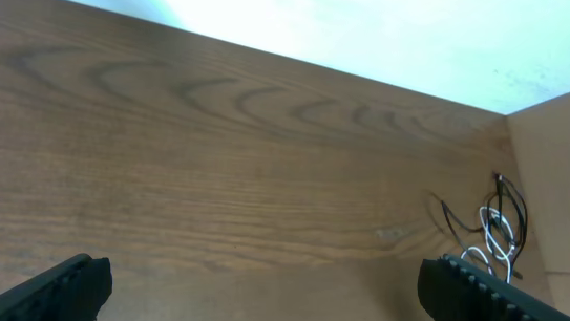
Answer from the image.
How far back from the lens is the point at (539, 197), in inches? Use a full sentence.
The point at (539, 197) is at a depth of 34.8 inches.
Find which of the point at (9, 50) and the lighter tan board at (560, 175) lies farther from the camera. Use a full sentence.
Of the pair the point at (9, 50) and the lighter tan board at (560, 175), the one farther out is the lighter tan board at (560, 175).
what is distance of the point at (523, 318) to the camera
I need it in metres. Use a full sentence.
The point at (523, 318) sits 0.066 metres from the camera.
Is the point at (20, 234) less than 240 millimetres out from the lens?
No
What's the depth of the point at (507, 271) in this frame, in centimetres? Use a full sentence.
The point at (507, 271) lies at roughly 77.8 centimetres from the camera.
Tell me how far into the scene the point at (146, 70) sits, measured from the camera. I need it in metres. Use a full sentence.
In this image, the depth of the point at (146, 70) is roughly 0.467 metres.
